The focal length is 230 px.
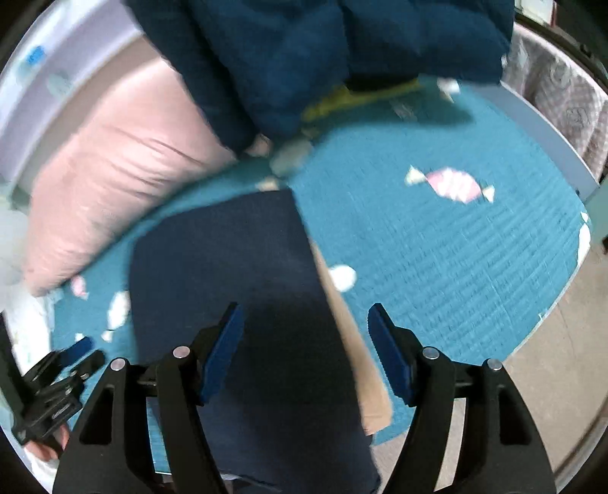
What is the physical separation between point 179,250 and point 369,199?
11.02 inches

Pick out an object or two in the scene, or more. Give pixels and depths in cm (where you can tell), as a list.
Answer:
- patterned basket (562, 103)
- denim garment (228, 274): 21.4 cm
- folded tan garment (353, 342)

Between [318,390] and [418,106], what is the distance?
0.588 m

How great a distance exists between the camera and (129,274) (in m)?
0.237

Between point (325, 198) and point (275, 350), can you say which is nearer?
point (275, 350)

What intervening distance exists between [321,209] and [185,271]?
0.224 metres

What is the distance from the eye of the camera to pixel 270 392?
0.171 meters

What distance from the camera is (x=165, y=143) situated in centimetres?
33.3

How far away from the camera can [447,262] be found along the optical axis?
283mm

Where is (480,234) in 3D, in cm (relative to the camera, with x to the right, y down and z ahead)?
(27.9, -2.6, 28.3)

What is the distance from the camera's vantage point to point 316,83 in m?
0.256

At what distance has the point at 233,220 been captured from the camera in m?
0.231

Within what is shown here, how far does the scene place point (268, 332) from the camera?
19.1 cm

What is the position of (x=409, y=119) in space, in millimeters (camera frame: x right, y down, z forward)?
(238, -287, 409)

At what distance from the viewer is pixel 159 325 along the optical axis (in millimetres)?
216

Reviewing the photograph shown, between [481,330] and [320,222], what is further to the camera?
[320,222]

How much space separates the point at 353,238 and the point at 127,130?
1.481 ft

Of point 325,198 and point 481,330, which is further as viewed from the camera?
point 325,198
